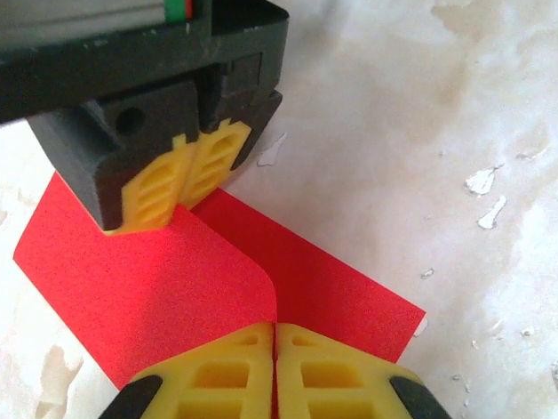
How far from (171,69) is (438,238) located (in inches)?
3.54

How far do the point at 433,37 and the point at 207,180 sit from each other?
0.292ft

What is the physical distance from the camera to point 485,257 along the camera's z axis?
0.10m

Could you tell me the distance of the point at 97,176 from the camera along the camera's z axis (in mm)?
70

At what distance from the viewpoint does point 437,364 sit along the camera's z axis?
0.342 ft

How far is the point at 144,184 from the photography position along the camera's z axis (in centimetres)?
8.7

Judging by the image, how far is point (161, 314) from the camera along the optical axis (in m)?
0.14

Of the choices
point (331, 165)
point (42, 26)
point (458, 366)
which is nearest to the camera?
point (42, 26)

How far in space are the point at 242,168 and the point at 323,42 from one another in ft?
0.19

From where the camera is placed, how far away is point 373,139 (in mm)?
121

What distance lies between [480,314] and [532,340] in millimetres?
14

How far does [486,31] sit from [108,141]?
11.5 cm

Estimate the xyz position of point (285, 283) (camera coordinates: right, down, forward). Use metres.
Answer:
(0.002, 0.027, 0.127)

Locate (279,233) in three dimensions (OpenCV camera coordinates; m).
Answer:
(0.000, 0.009, 0.131)

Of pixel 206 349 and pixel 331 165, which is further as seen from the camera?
pixel 331 165

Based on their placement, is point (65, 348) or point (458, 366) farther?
point (65, 348)

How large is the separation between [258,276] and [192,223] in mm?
36

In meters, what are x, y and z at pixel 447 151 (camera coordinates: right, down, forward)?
(0.053, -0.018, 0.111)

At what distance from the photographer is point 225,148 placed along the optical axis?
10.1 centimetres

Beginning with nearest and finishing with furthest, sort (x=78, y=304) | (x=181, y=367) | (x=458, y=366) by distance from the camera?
(x=181, y=367) < (x=458, y=366) < (x=78, y=304)

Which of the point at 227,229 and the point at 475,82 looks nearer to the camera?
the point at 475,82

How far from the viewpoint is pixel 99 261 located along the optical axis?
0.17 metres

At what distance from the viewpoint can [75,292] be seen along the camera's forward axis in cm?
17.1
